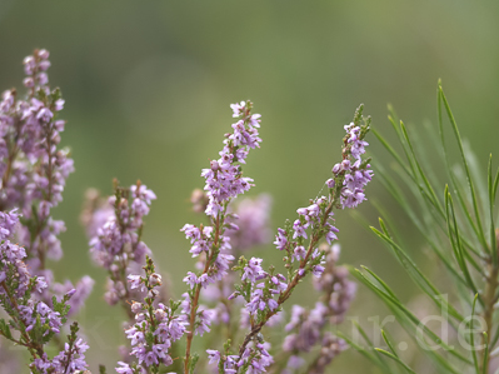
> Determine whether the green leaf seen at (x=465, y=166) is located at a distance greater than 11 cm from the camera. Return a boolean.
True
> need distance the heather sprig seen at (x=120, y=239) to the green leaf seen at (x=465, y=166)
That's roughly 9.6 cm.
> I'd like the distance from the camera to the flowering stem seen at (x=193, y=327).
That's 22.8 cm.
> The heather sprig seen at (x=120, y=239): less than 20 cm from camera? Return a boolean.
False
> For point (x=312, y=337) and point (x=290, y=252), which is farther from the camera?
Point (x=312, y=337) is deeper.
